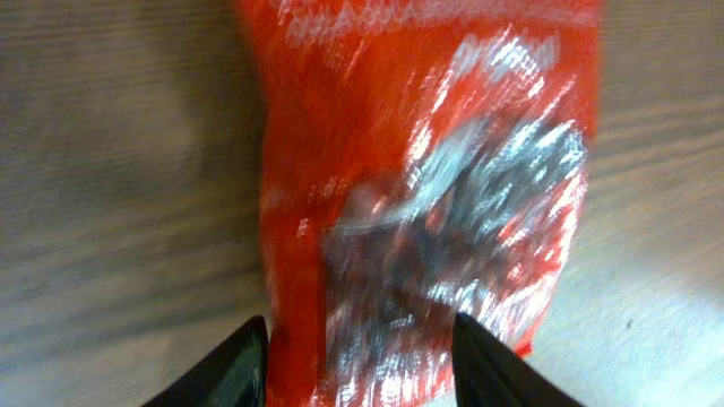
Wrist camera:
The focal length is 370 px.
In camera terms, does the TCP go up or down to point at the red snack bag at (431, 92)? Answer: up
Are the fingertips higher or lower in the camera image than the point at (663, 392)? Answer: higher
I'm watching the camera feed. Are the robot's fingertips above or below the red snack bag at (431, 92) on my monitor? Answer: below
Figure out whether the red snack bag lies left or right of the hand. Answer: right
